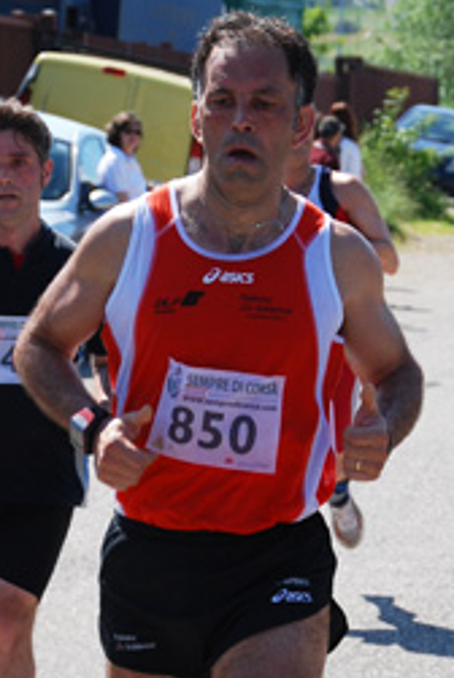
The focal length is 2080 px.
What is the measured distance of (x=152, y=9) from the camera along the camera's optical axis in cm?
2778

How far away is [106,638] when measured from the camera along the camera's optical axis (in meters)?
4.24

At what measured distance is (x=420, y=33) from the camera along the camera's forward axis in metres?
77.7

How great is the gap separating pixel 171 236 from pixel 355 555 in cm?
590

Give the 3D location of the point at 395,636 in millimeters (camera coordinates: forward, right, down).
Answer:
(8176, 667, 1173)

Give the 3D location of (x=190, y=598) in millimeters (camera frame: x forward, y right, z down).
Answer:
(4081, -72, 511)

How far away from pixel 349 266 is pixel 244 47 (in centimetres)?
48

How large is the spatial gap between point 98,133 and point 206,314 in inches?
525

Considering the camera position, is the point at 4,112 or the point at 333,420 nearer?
the point at 333,420

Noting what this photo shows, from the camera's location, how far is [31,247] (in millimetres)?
5940

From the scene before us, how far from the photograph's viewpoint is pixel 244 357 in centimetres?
404

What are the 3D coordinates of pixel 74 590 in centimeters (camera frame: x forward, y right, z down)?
(886, -65, 107)

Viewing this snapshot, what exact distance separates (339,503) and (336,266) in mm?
4569

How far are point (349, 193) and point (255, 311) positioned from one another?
523cm

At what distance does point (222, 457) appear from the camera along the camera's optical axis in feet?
13.3

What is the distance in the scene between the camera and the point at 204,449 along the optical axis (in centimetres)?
405

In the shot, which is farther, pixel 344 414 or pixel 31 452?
pixel 31 452

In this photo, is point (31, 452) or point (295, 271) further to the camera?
point (31, 452)

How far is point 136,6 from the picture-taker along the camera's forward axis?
2705 centimetres

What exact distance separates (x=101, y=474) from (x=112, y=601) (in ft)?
1.29

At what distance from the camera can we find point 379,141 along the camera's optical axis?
36.4m
